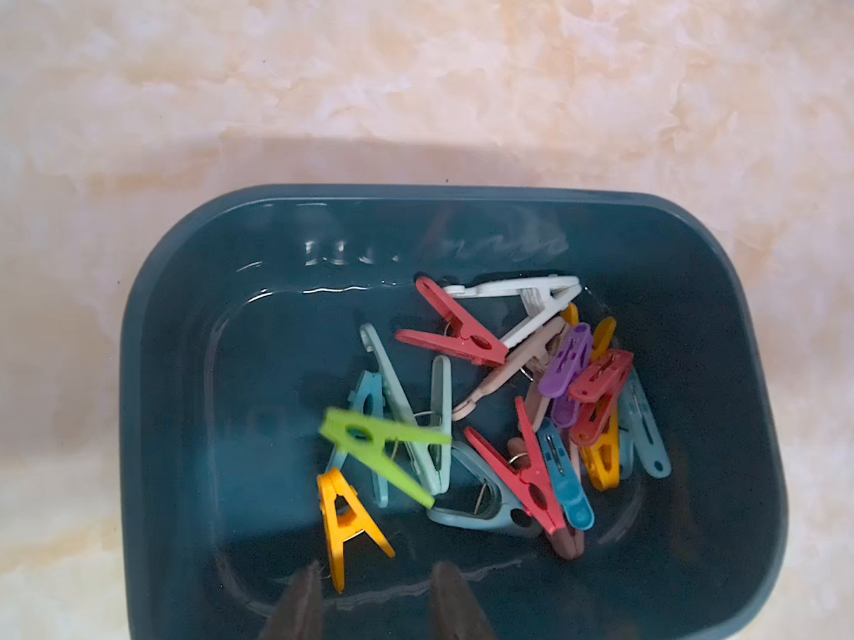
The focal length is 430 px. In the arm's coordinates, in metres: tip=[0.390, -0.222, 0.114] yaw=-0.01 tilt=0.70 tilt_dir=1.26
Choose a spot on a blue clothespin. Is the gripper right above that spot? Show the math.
Blue clothespin: at (569, 492)
Going straight down, the gripper lands at: (314, 523)
Error right in the image ≈ 0.114 m
Error up in the image ≈ 0.010 m
Image right, in the arm's axes = (cos(yaw), sin(yaw)) = (cos(-0.01), sin(-0.01)) = (1.000, -0.010)
Image up, in the arm's axes = (-sin(yaw), cos(yaw)) = (0.010, 1.000)
Move = error right × image right + error up × image up = 0.114 × (1.000, -0.010) + 0.010 × (0.010, 1.000) = (0.114, 0.009) m
Goal = tip + move = (0.390, -0.222) + (0.114, 0.009) = (0.504, -0.213) m
Length of the move = √(0.114² + 0.009²) = 0.114 m
Lined up (within 0.02 m)? 0.114 ≥ 0.02, so no
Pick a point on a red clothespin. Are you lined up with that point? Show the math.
Red clothespin: at (472, 344)
Going straight down, the gripper lands at: (314, 523)
Error right in the image ≈ 0.073 m
Error up in the image ≈ 0.076 m
Image right, in the arm's axes = (cos(yaw), sin(yaw)) = (cos(-0.01), sin(-0.01)) = (1.000, -0.010)
Image up, in the arm's axes = (-sin(yaw), cos(yaw)) = (0.010, 1.000)
Move = error right × image right + error up × image up = 0.073 × (1.000, -0.010) + 0.076 × (0.010, 1.000) = (0.074, 0.075) m
Goal = tip + move = (0.390, -0.222) + (0.074, 0.075) = (0.464, -0.147) m
Length of the move = √(0.074² + 0.075²) = 0.105 m
Lined up (within 0.02 m)? 0.105 ≥ 0.02, so no
